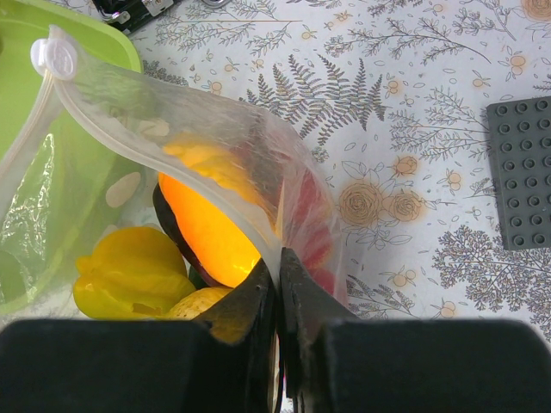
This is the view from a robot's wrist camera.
1. Is the spot at pixel (x=480, y=95) further back in the scene than the spot at pixel (x=140, y=216)? Return JSON.
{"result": true}
2. How far is the spot at pixel (x=402, y=213) from where the picture was taken? Give it in meters. Return JSON.
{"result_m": 0.340}
3. what depth is the spot at pixel (x=104, y=98) at
Give it in meters. Return JSON.
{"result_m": 0.158}
4. The spot at pixel (x=104, y=98) is how far from the spot at pixel (x=547, y=141)? Give it in meters. Return JSON.
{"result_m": 0.337}
5. camera to the spot at pixel (x=541, y=113) distance pls
Give it in meters. Return JSON.
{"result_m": 0.310}
6. Please report the distance between the lens and the spot at pixel (x=432, y=147). Give it in meters. Return JSON.
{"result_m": 0.347}
